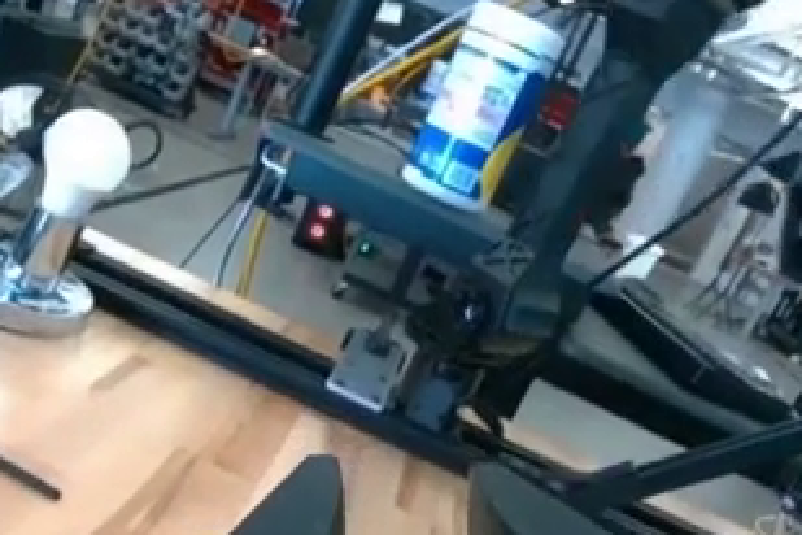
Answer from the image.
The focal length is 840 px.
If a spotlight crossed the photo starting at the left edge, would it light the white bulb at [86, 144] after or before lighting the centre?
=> before
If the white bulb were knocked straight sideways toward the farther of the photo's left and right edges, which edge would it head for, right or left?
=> right
